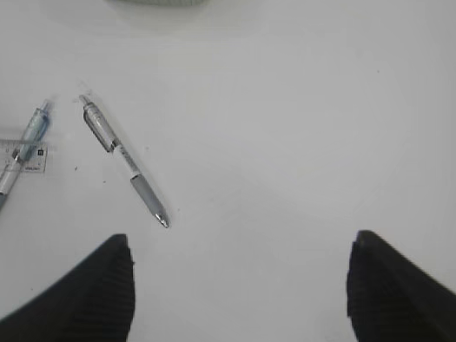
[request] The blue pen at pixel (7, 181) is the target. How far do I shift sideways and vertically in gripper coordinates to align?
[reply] 20.8cm left; 11.2cm down
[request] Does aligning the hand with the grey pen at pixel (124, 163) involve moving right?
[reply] no
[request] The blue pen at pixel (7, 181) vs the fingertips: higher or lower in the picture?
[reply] higher
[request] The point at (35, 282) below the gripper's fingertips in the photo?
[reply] yes
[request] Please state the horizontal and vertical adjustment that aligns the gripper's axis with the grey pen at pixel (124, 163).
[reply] 10.2cm left; 9.9cm down
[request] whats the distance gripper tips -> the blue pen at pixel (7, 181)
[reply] 34.8cm
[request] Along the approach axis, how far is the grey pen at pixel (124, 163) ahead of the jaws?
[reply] 26.4cm
